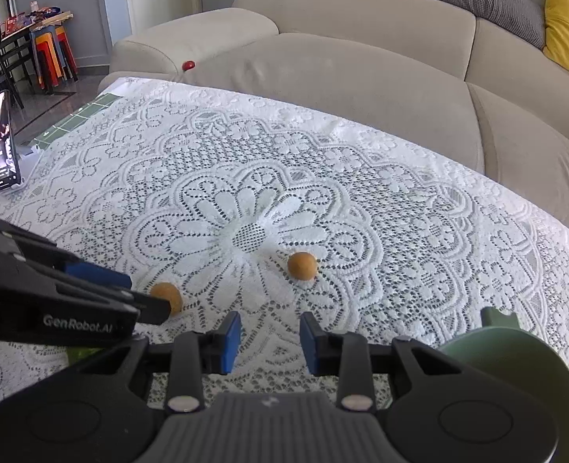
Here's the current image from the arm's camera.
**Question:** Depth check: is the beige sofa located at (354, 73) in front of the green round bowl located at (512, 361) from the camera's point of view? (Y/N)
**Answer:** N

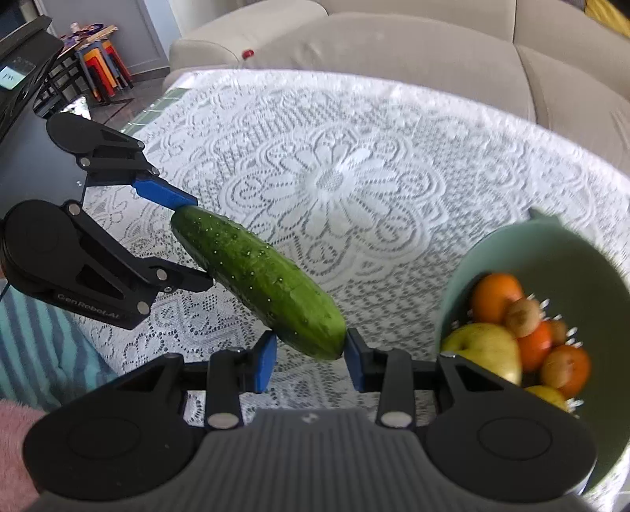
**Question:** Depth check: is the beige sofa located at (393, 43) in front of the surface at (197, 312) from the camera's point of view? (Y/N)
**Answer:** N

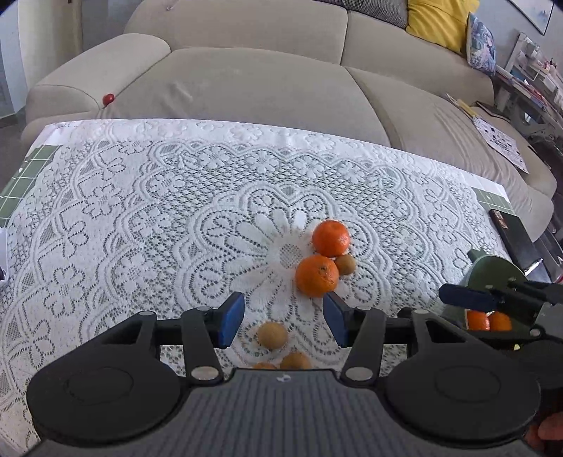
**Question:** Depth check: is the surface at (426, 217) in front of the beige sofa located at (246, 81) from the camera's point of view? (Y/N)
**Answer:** Y

